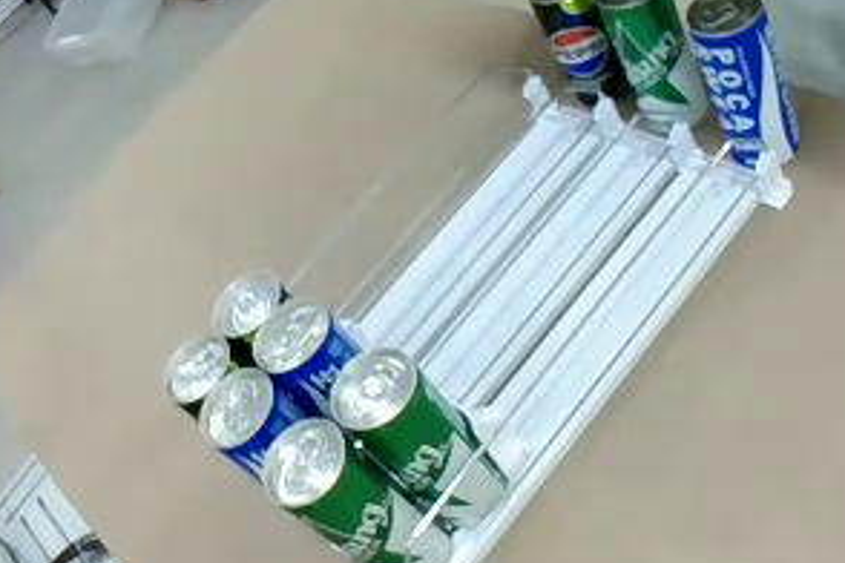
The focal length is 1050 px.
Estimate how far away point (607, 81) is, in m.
0.796
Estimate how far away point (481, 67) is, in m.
0.907
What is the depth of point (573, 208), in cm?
76.5
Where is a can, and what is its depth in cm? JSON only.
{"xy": [731, 33], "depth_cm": 63.1}
